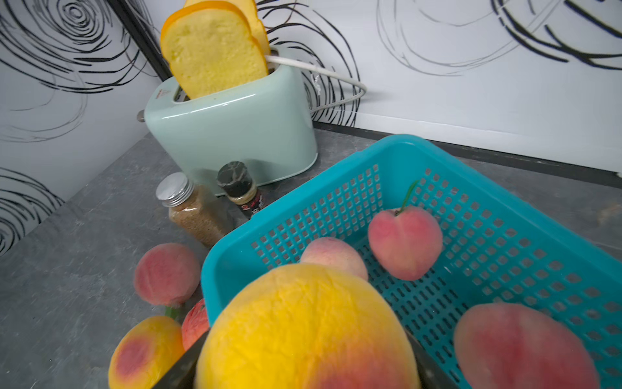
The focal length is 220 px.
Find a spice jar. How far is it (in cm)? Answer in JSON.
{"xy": [197, 212], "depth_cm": 28.2}
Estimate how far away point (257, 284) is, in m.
0.076
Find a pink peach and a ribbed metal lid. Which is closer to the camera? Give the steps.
Pink peach: at (405, 237), depth ≈ 21.5 cm
Ribbed metal lid: at (176, 188), depth ≈ 26.6 cm
Depths: 21.5 < 26.6
Closer to the camera: pink peach
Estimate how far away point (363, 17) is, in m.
0.341
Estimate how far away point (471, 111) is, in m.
0.348
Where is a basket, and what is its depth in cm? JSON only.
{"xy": [510, 257], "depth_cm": 18.8}
